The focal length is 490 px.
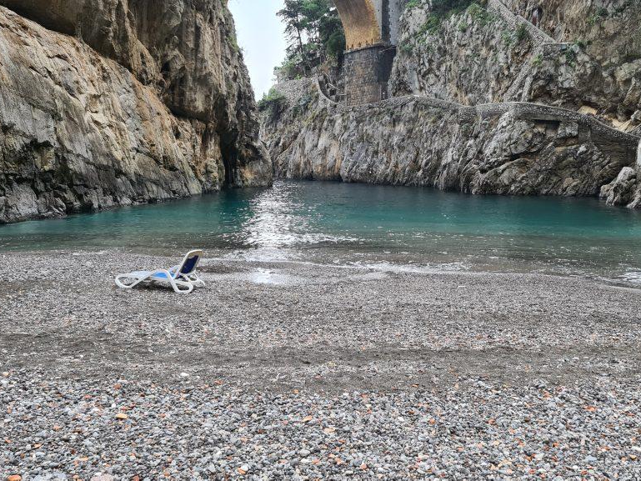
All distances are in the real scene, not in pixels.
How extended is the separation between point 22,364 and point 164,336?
1.71 m

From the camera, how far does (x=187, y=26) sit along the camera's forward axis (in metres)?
34.3

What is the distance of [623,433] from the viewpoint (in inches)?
167

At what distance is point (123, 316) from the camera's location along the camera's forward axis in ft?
25.1

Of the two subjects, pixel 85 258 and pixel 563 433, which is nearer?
pixel 563 433

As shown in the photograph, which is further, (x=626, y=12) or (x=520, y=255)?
(x=626, y=12)

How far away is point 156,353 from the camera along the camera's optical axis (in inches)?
240

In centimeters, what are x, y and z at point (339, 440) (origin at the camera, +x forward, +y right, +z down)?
(412, 17, 170)

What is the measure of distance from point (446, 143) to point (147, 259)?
39649 millimetres

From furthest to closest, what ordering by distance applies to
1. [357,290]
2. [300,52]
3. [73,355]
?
[300,52]
[357,290]
[73,355]

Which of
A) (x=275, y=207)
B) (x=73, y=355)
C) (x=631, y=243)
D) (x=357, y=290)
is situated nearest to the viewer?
(x=73, y=355)

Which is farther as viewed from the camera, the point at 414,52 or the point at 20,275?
the point at 414,52

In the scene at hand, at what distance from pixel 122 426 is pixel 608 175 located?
134 feet

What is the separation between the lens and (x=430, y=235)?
19.4m

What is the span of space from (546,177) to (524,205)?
30.5ft

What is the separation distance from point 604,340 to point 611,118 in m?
39.4

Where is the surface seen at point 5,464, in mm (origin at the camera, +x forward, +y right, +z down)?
(3692, -2333, 1664)

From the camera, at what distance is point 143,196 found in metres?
28.7

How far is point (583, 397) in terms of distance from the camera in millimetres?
4955

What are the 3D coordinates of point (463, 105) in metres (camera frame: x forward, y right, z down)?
(48.12, 14.31, -13.53)

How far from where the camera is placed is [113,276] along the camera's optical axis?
10700 mm

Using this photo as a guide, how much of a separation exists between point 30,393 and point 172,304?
3708mm

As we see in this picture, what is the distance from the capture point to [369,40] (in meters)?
60.4
